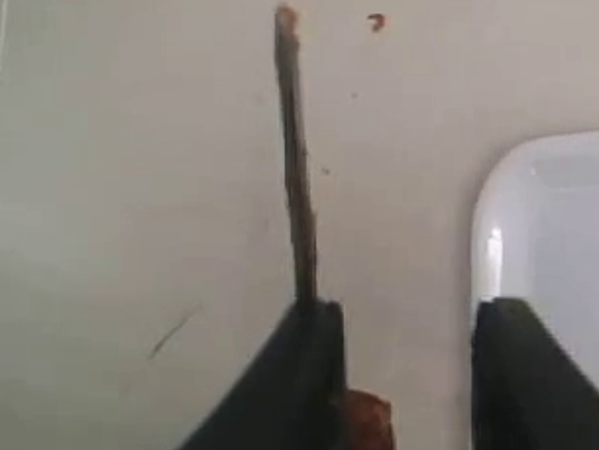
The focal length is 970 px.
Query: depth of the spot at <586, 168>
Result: About 0.291 meters
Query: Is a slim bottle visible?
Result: No
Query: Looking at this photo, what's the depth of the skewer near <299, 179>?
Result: About 0.437 meters
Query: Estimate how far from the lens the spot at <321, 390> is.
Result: About 0.098 meters
